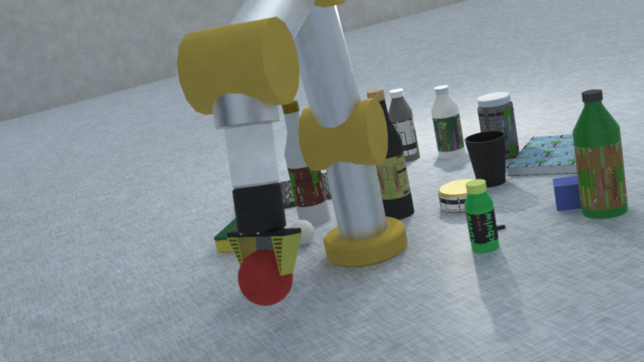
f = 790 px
deeper of the jar at 499,119 and the bottle at 481,217: The jar
3D dist the jar at 499,119 to the bottle at 481,217: 46.1 cm
lens-to-surface at 502,318 distance: 99.4 cm
depth of the surface at 475,219: 118.3 cm
